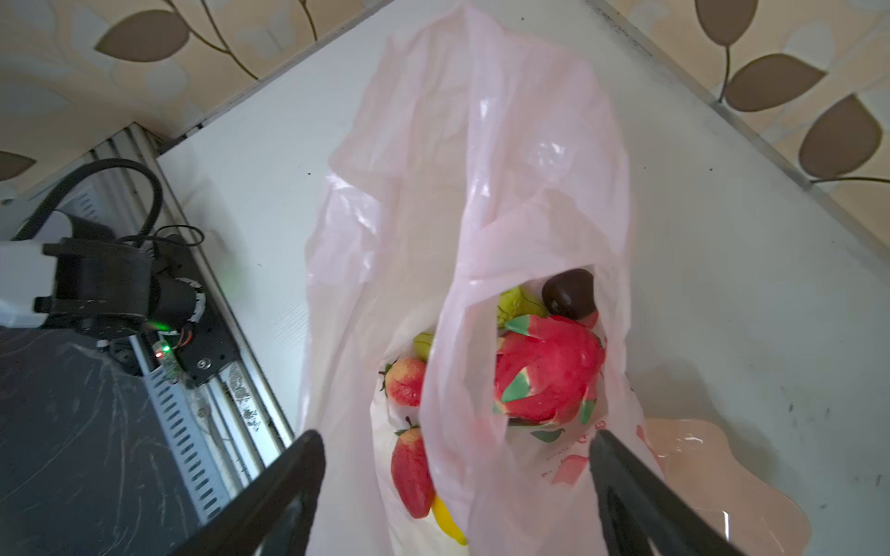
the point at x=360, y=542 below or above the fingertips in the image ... below
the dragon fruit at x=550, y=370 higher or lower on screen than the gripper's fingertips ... higher
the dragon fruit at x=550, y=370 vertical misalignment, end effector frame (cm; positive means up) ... -11.1
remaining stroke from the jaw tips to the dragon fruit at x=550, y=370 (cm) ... 15.4
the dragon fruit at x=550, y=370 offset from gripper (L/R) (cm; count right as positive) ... 8.9
